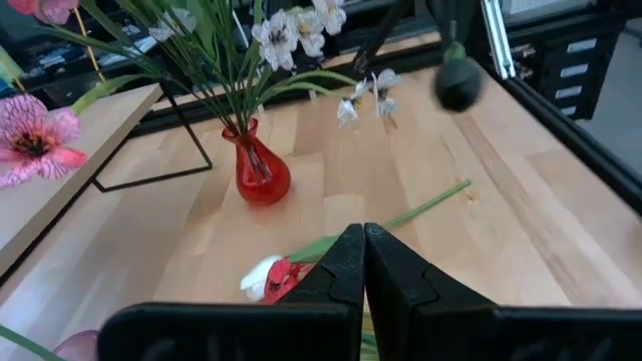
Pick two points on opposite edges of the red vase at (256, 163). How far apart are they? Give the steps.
Real size ~ 9.3 cm
Edges: (245, 134), (272, 203)
Size in pixels = sqrt((272 - 245)**2 + (203 - 134)**2) = 74 px
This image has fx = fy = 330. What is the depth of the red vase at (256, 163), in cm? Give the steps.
Distance from the camera = focal length * real size / size in pixels = 330 * 9.3 / 74 = 41.5 cm
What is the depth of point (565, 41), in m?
0.570
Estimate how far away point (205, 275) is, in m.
0.354
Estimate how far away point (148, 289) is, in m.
0.357
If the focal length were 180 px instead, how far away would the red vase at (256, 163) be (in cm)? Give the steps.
Distance from the camera = focal length * real size / size in pixels = 180 * 9.3 / 74 = 22.6 cm
